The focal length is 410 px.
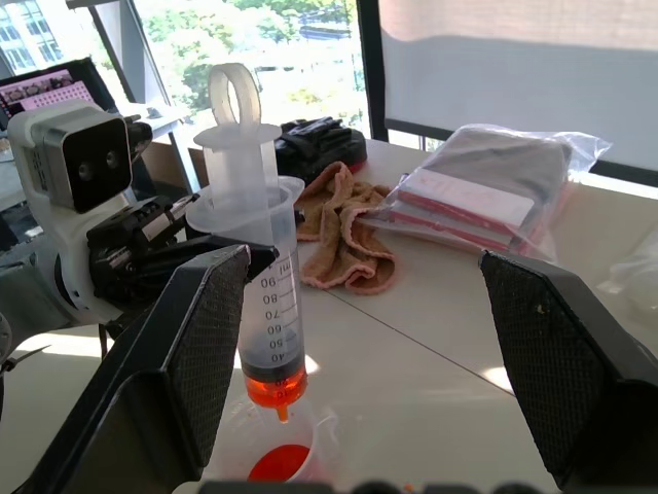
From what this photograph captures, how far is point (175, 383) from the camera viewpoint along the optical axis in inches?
2.37

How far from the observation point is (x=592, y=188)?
1.871 ft

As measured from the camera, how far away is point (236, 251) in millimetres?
100

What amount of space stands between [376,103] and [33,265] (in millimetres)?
1072

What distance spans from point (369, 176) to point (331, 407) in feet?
1.508

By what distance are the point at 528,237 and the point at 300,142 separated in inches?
15.07

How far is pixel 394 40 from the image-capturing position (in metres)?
1.031

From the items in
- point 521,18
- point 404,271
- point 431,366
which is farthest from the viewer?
point 521,18

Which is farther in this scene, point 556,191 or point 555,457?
point 556,191

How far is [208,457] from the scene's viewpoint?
71mm

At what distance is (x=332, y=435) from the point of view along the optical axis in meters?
0.353

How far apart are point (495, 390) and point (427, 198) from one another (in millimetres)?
253

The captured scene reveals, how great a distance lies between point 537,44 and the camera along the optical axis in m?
0.785

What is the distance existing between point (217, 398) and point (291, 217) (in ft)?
0.410

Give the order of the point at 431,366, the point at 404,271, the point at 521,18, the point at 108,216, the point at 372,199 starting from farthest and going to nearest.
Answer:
the point at 521,18, the point at 372,199, the point at 404,271, the point at 431,366, the point at 108,216

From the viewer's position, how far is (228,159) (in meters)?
0.171

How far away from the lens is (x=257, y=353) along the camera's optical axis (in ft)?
0.714

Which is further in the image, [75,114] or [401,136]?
[401,136]

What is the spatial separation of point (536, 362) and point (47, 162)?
20.7 centimetres

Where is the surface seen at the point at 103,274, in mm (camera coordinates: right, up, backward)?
(-110, -14, -199)

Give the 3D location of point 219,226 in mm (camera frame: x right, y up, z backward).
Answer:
(-49, 9, -188)

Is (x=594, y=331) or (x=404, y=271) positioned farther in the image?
(x=404, y=271)

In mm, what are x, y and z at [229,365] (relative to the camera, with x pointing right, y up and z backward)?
(-20, -26, -87)
